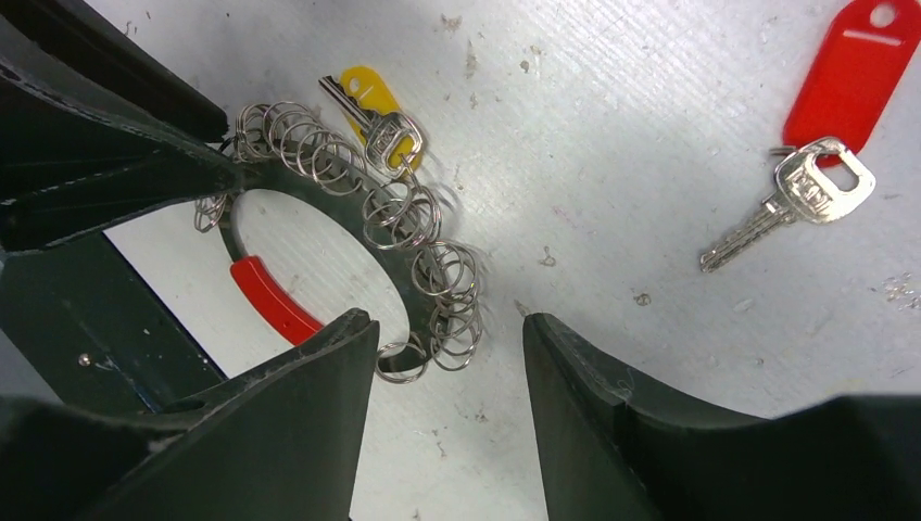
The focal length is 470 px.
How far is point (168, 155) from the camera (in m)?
0.17
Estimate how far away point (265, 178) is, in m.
0.22
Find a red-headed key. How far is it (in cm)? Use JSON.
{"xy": [874, 33], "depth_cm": 13.1}
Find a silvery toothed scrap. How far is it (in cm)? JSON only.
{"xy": [807, 200], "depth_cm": 14.5}
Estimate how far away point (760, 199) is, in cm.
15.2
